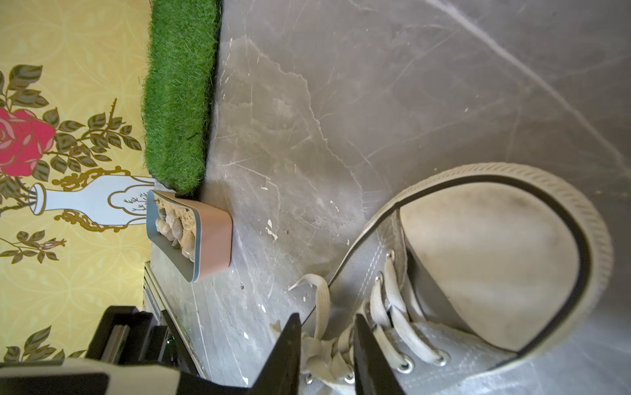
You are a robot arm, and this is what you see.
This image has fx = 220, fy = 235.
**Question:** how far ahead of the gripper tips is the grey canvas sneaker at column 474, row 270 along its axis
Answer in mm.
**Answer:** 7 mm

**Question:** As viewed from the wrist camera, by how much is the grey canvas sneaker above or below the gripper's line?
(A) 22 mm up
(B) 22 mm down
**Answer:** (A)

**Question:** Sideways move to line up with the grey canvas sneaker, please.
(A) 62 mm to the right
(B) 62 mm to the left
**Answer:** (A)

